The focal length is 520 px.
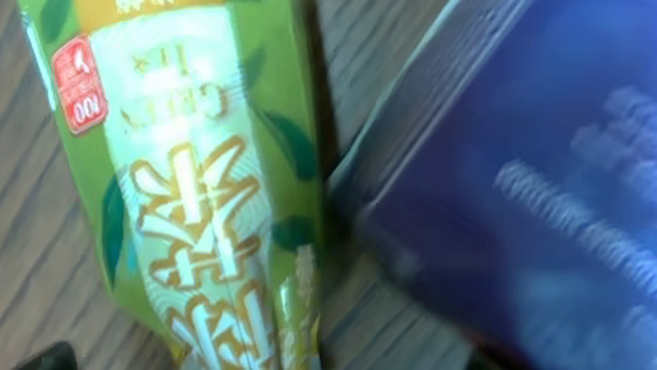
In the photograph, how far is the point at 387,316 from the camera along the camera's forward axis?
0.139 meters

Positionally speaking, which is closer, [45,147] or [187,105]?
[187,105]

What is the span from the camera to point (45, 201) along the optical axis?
13.9 centimetres

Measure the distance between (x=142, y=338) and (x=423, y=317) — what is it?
7.7 centimetres

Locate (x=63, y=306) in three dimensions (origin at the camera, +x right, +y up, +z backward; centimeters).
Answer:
(-7.6, -3.5, -14.1)

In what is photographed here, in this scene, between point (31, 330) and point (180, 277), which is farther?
point (31, 330)

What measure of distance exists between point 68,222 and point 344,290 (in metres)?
0.079

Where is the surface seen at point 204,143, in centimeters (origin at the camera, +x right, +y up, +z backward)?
(-2.3, 0.8, -9.5)

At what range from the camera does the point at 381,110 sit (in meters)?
0.135

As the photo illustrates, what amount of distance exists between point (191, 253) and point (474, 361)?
5.3cm

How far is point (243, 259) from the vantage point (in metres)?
0.095

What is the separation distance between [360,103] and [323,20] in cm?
2.4

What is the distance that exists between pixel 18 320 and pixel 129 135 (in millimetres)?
86

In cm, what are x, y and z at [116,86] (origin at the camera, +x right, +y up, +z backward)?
(-4.0, 1.9, -9.4)

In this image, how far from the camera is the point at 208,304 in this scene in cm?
9.4

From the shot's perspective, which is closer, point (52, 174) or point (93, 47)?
point (93, 47)

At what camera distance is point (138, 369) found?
0.143m

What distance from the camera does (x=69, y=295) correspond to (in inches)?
5.56

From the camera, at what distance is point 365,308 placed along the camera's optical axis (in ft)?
0.456

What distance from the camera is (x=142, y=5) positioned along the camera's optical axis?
0.095m
